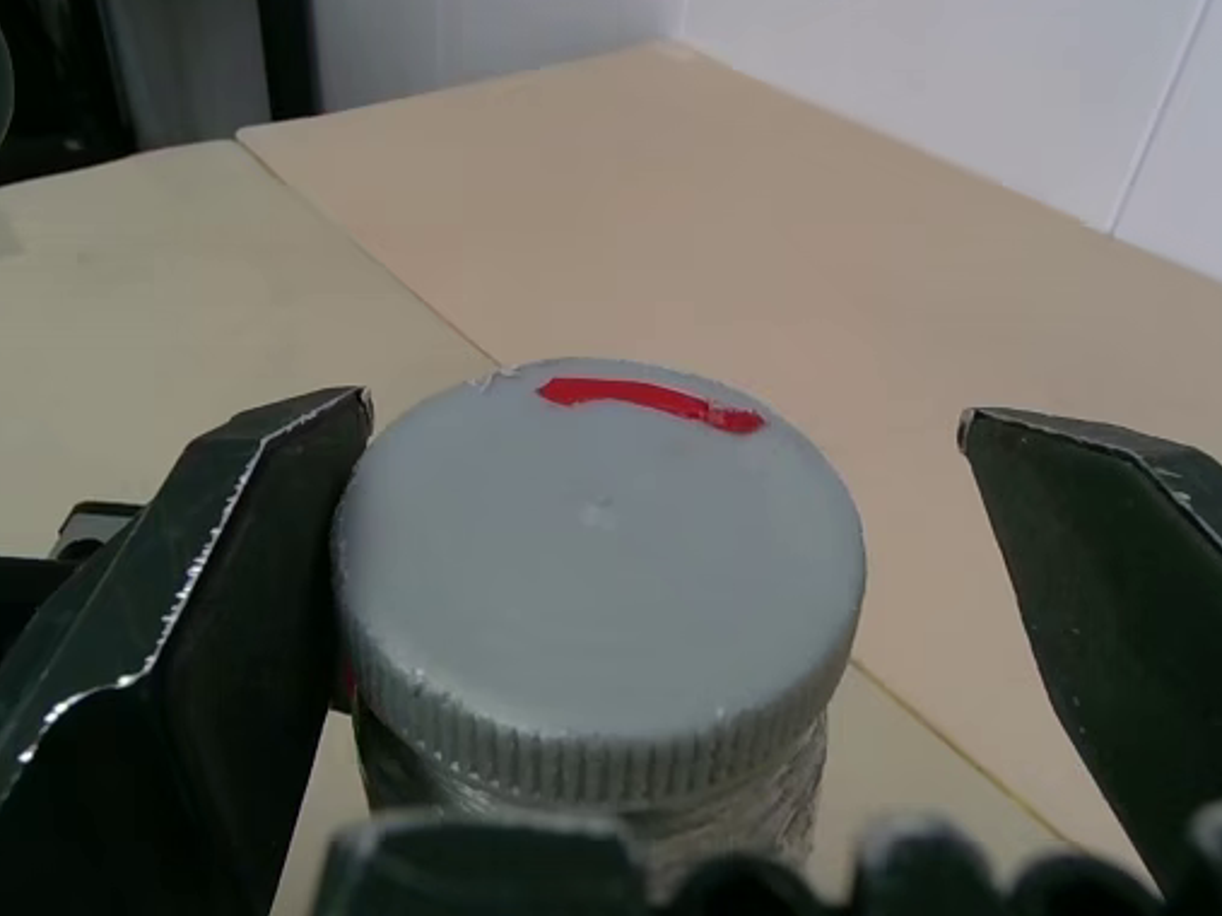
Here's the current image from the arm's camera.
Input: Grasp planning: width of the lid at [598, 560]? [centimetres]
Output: 4.2 centimetres
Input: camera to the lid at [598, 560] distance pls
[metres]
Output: 0.077 metres
